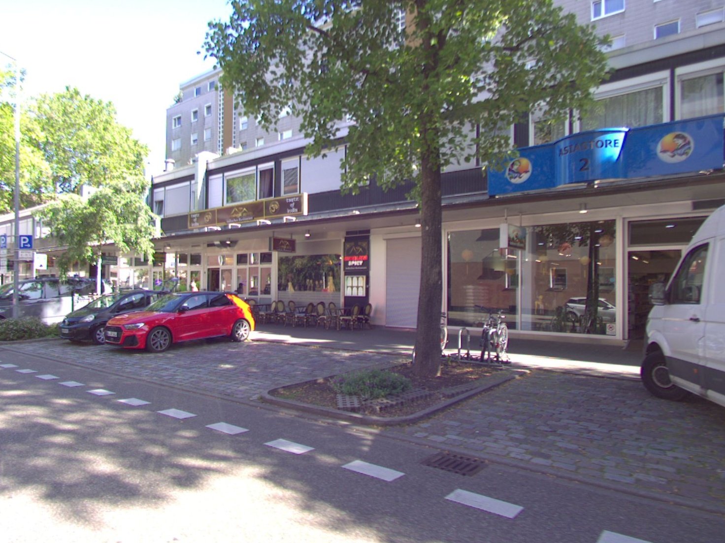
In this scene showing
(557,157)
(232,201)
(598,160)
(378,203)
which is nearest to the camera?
(598,160)

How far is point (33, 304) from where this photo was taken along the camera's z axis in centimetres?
1575

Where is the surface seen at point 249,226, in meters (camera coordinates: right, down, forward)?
(-4.86, -1.87, 20.73)

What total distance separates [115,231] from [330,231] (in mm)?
7416

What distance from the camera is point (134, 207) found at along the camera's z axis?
1630 cm

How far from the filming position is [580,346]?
40.7ft

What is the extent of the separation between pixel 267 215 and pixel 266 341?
532 centimetres

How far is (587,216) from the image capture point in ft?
43.4

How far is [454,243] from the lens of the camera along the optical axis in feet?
52.3

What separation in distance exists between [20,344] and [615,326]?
626 inches

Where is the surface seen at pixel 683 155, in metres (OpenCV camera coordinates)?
(6.20, -2.20, 10.25)

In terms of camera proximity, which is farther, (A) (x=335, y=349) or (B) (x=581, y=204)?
(B) (x=581, y=204)

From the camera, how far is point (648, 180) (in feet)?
40.9

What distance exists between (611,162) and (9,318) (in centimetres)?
1764

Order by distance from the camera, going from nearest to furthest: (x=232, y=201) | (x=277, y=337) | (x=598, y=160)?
1. (x=598, y=160)
2. (x=277, y=337)
3. (x=232, y=201)

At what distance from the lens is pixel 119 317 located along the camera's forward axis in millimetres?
11762

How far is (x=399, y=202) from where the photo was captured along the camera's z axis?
16.5 meters

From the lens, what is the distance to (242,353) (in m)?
11.3

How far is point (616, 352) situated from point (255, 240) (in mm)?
13889

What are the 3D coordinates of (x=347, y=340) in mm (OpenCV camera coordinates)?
(-446, 1862, 13681)

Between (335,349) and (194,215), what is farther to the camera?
(194,215)

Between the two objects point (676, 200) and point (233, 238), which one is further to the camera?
point (233, 238)

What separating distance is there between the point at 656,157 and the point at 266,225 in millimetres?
13771
